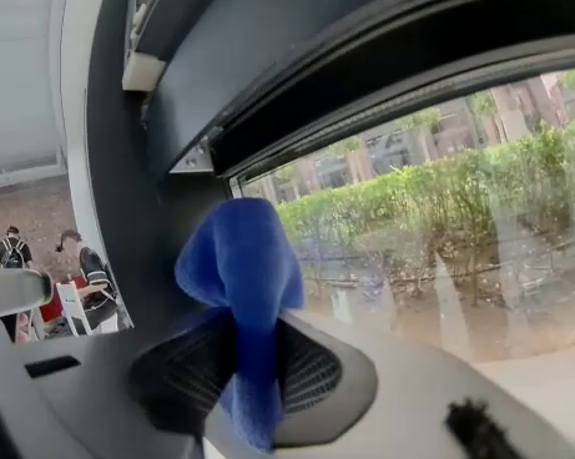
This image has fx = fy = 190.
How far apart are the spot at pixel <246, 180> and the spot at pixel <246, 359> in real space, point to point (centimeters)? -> around 15.0 cm
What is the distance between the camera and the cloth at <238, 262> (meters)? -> around 0.094 m
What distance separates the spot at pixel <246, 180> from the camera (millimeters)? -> around 178 mm
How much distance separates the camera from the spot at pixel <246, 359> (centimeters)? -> around 8.5 cm
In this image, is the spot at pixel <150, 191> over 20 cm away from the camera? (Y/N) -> N
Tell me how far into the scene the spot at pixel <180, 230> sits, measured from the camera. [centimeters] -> around 13.6 cm
